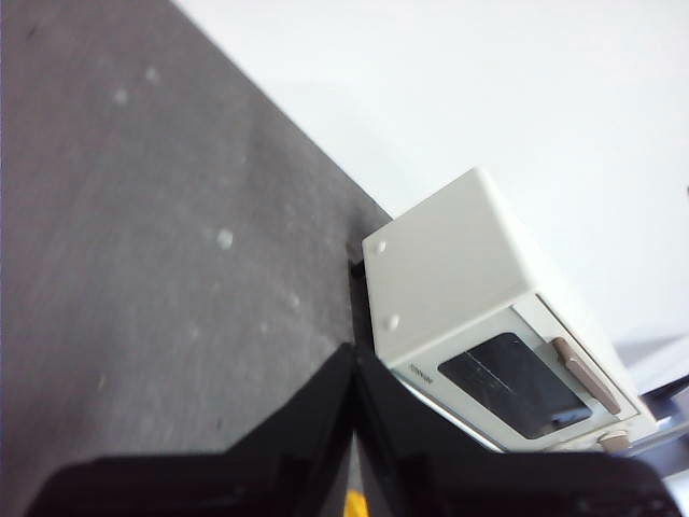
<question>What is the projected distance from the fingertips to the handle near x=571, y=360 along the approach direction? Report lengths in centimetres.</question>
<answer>28.9 centimetres from the fingertips.</answer>
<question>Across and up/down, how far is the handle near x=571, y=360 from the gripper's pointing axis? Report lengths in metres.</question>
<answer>You'd move 0.202 metres to the right and 0.176 metres down.</answer>
